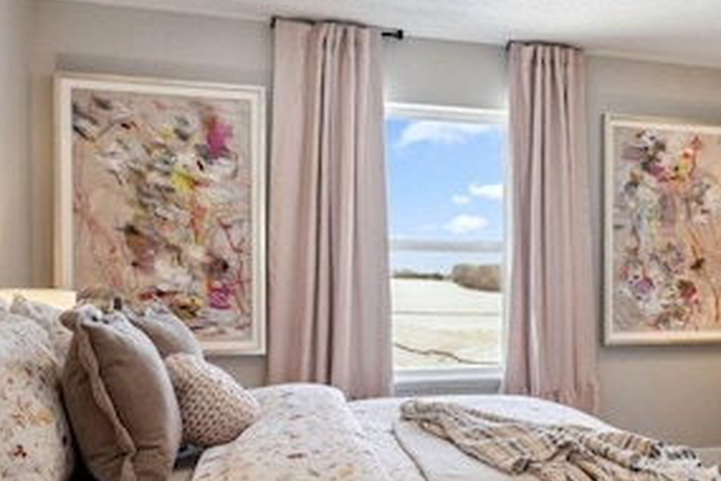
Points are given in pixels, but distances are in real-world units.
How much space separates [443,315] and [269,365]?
1.02 metres

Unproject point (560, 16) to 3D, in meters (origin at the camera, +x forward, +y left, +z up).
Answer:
(3.93, -1.02, 1.14)

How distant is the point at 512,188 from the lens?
4.37 metres

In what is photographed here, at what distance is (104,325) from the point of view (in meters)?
2.01

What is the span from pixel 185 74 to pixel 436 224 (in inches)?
59.4

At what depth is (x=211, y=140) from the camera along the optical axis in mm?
4201

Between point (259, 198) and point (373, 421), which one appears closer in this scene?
point (373, 421)

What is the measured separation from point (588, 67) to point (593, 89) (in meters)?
0.14

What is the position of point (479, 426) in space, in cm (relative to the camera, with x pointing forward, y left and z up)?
(220, -34, -53)

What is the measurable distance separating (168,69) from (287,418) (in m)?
2.49

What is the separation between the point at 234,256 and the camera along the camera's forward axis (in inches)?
165

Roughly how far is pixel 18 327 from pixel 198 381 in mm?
448

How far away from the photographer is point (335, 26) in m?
4.21

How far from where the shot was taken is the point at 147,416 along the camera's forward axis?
1925 millimetres

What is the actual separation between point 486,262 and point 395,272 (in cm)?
53

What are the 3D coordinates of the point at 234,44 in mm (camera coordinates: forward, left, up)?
(4290, 612, 1002)

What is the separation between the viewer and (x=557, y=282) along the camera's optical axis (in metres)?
4.34

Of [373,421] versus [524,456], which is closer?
[524,456]

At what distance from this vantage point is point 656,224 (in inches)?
177

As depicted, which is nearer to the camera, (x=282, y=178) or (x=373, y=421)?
(x=373, y=421)

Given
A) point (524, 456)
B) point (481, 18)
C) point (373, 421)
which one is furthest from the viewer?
point (481, 18)

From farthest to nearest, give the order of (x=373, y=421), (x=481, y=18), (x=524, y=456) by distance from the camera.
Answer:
1. (x=481, y=18)
2. (x=373, y=421)
3. (x=524, y=456)

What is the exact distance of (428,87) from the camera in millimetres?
4423
